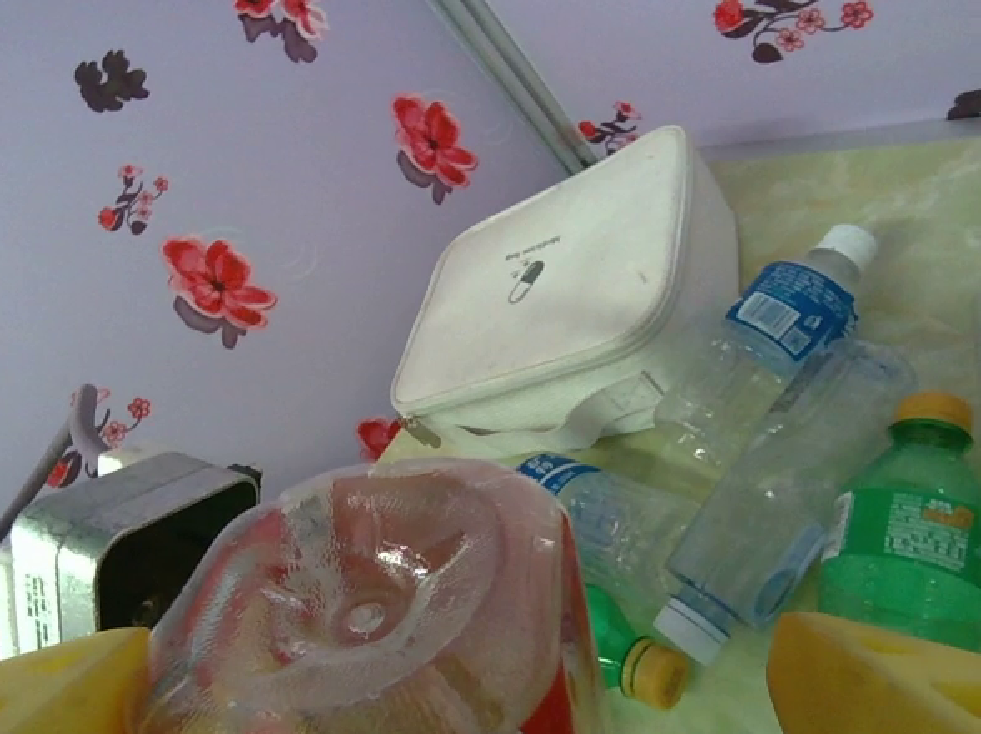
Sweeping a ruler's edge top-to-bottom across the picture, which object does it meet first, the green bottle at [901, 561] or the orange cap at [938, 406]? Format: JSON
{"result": "the orange cap"}
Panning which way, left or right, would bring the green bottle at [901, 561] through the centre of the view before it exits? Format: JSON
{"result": "right"}
